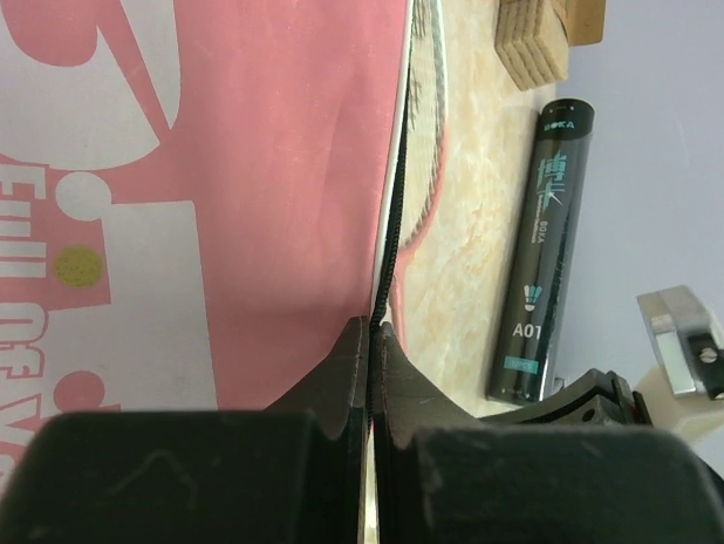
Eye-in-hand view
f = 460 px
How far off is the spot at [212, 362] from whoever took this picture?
15.7 centimeters
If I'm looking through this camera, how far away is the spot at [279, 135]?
15.5 centimeters
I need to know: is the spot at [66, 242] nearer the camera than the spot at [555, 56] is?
Yes
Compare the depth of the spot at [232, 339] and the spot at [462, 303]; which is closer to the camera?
The spot at [232, 339]
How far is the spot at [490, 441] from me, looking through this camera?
3.3 centimeters
